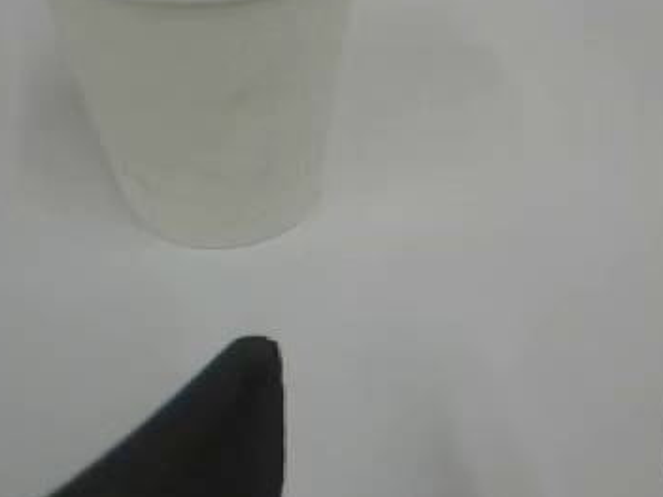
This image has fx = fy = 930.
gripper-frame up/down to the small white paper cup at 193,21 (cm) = up by 3.3
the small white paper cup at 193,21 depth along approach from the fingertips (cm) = 7.9
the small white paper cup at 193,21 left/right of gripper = left
